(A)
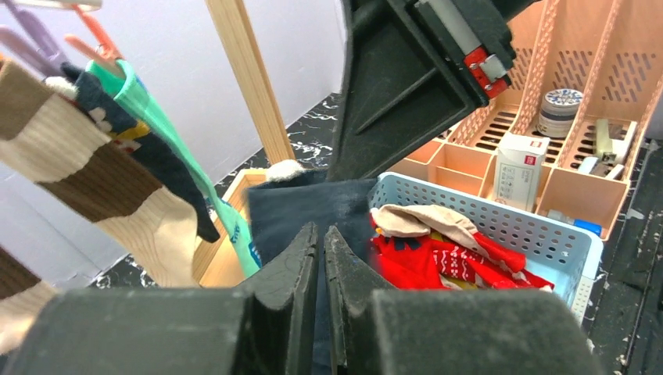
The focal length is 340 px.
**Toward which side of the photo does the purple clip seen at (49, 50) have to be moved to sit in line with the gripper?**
right

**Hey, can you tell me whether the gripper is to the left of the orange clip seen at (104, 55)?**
No

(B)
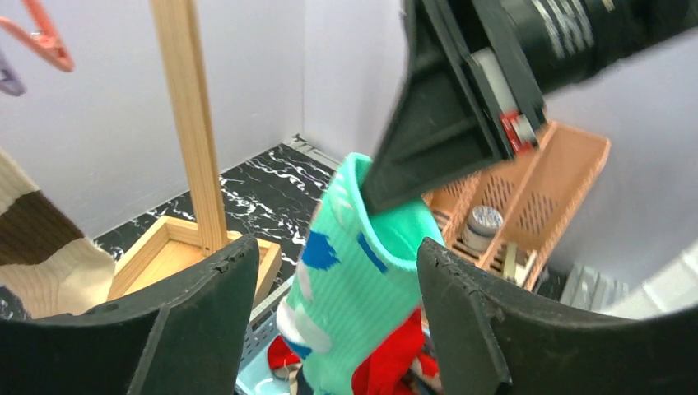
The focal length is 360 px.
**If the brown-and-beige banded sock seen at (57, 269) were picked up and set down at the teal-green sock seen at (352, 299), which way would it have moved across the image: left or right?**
right

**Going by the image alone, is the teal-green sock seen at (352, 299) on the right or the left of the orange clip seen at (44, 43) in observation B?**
right

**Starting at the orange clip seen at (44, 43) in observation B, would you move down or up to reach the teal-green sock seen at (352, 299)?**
down

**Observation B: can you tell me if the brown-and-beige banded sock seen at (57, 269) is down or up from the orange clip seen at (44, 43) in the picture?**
down

